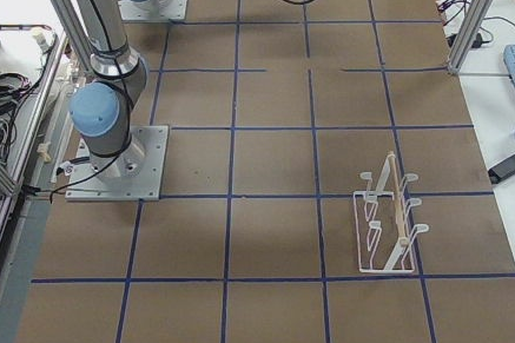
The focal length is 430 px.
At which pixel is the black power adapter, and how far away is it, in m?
(496, 172), 1.279 m
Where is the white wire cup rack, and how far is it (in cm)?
(385, 239), 111.5 cm
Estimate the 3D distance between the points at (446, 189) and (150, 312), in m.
0.834
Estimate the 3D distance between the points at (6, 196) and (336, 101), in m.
1.537
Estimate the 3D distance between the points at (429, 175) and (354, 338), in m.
0.518
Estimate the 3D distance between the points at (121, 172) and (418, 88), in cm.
93.9
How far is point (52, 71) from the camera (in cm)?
236.6
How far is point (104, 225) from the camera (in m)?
1.142
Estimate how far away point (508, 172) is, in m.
1.290
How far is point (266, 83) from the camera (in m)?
1.396
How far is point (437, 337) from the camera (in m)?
0.987
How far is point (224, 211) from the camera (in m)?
1.159
